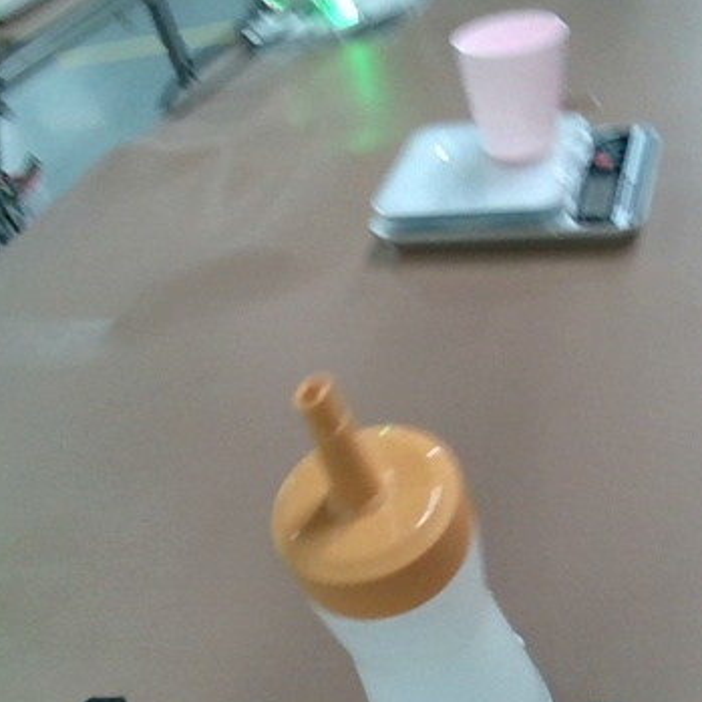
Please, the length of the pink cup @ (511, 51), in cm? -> 10.4 cm
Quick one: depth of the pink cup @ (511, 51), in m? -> 0.515 m
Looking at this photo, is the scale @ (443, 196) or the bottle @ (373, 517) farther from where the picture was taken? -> the scale
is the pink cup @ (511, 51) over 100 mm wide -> no
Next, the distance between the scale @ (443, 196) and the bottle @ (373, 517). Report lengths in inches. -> 16.8 in
